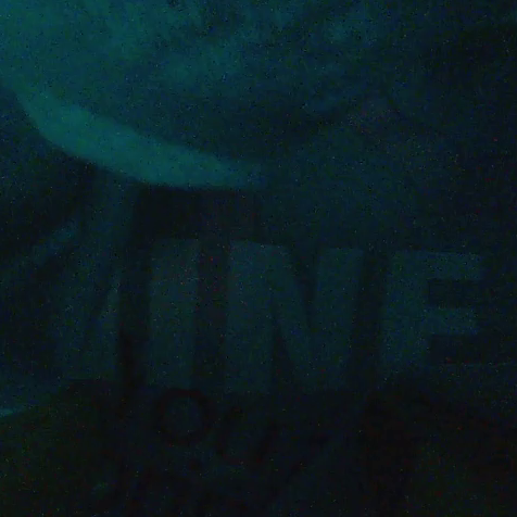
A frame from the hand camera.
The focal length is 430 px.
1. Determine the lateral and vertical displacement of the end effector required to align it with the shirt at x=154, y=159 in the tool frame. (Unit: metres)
Left by 0.017 metres and up by 0.051 metres.
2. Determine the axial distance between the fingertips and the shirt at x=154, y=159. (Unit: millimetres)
23 millimetres.
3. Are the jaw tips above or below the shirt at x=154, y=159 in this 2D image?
Below.
